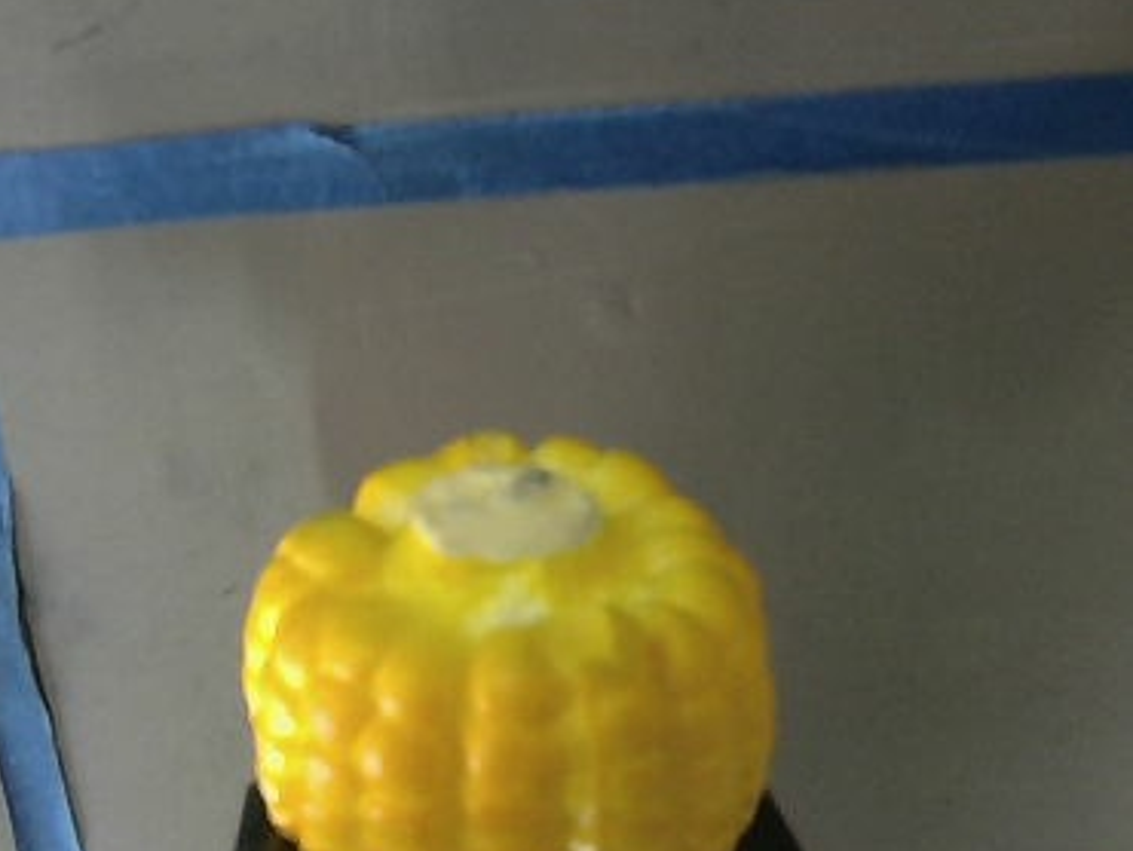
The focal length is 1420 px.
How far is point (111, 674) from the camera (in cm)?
19.3
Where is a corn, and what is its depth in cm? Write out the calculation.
Pixel: (515, 714)
Edge pixels: (258, 757), (767, 757)
Size in pixels = 767 − 258 = 509 px
Real size ≈ 4.7 cm
Depth = focal length × real size / size in pixels = 1420 × 4.7 / 509 = 13.1 cm
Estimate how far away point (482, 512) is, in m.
0.132
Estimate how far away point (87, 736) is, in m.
0.198
